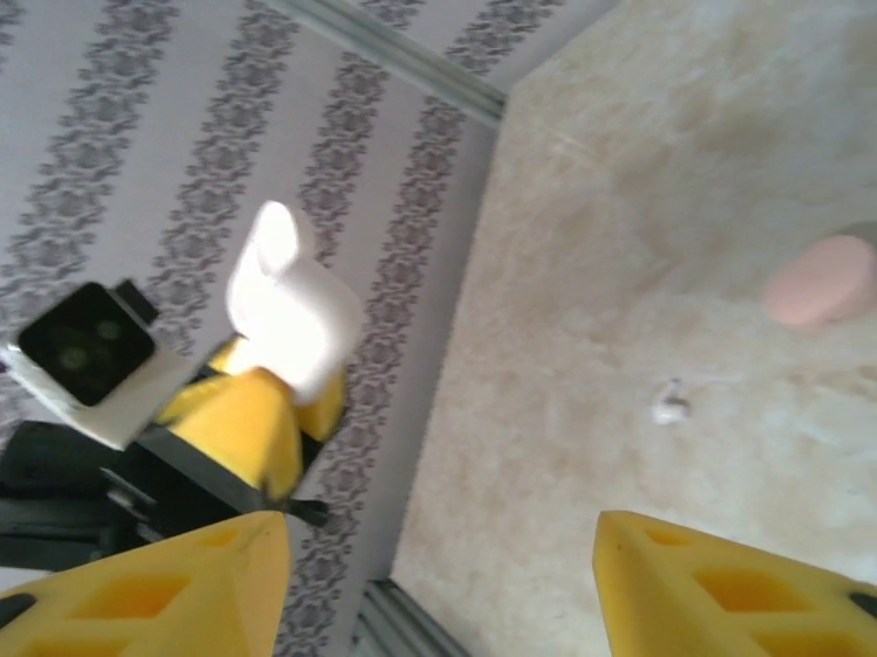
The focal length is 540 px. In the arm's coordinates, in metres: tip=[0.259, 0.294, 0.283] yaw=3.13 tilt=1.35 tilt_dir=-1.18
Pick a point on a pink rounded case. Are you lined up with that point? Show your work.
Pink rounded case: at (820, 281)
Where the gripper would land if lowered vertically: right of the picture
Error right in the picture: about 0.000 m
Error up in the picture: about 0.175 m
Picture right, in the arm's axes = (cos(yaw), sin(yaw)) = (cos(3.13), sin(3.13)) = (-1.000, 0.012)
Picture up, in the arm's axes = (-sin(yaw), cos(yaw)) = (-0.012, -1.000)
Move = error right * picture right + error up * picture up = 0.000 * (-1.000, 0.012) + 0.175 * (-0.012, -1.000) = (-0.002, -0.175) m
New position = tip + move = (0.259, 0.294) + (-0.002, -0.175) = (0.257, 0.119) m
Length of the move = sqrt((-0.002)^2 + (-0.175)^2) = 0.175 m
Lined up (within 0.02 m)? 0.175 >= 0.02, so no
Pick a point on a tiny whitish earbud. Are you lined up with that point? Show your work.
Tiny whitish earbud: at (670, 404)
Where the gripper would land if lowered vertically: right of the picture
Error right in the picture: about -0.125 m
Error up in the picture: about 0.166 m
Picture right, in the arm's axes = (cos(yaw), sin(yaw)) = (cos(3.13), sin(3.13)) = (-1.000, 0.012)
Picture up, in the arm's axes = (-sin(yaw), cos(yaw)) = (-0.012, -1.000)
Move = error right * picture right + error up * picture up = -0.125 * (-1.000, 0.012) + 0.166 * (-0.012, -1.000) = (0.123, -0.168) m
New position = tip + move = (0.259, 0.294) + (0.123, -0.168) = (0.382, 0.126) m
Length of the move = sqrt(0.123^2 + (-0.168)^2) = 0.208 m
Lined up (within 0.02 m)? 0.208 >= 0.02, so no
